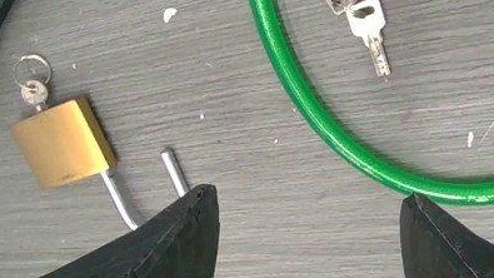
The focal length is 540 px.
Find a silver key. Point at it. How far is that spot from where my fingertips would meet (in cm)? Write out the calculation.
Where the fingertips would meet: pixel (308, 199), depth ~ 14.9 cm
Silver key: pixel (365, 16), depth ~ 27.6 cm
Ahead = object depth - fingertip depth = 27.6 - 14.9 = 12.7 cm
Right of the fingertips ~ 2.7 cm
Down from the fingertips ~ -7.9 cm
Total distance = sqrt(ahead**2 + right**2 + down**2) = sqrt(12.7**2 + 2.7**2 + (-7.9)**2) = 15.2 cm
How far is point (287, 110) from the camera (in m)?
0.312
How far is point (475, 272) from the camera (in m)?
0.087
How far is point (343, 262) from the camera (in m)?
0.334
